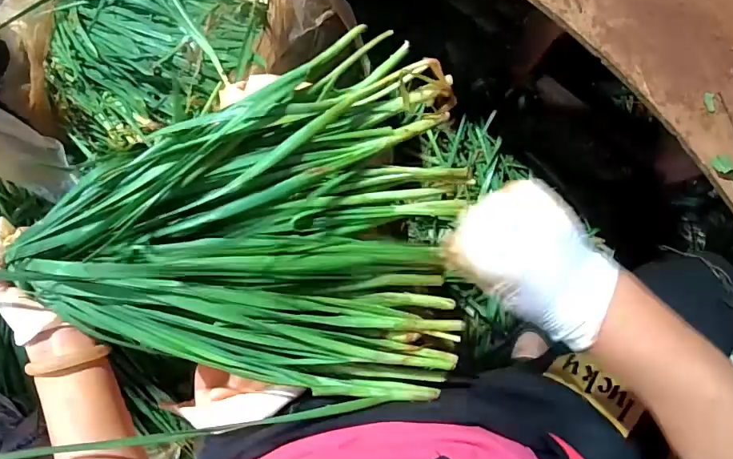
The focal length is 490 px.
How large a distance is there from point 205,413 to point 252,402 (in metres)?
0.06

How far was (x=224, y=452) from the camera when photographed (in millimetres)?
380

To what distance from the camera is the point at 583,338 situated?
314 millimetres

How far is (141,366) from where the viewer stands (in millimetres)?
554

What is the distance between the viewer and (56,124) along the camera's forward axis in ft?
2.31

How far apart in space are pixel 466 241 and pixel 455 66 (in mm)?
632

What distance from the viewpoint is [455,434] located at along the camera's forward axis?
0.34 m

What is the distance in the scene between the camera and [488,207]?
329mm

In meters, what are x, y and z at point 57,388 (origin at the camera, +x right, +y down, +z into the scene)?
(-0.241, 0.127, 0.319)

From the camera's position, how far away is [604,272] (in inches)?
12.52

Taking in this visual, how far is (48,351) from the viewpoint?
1.061 feet

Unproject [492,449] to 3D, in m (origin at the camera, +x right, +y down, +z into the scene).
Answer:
(0.105, 0.162, 0.344)

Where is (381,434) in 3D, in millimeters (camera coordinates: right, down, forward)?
(16, 147, 337)

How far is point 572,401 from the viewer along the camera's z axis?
414 mm
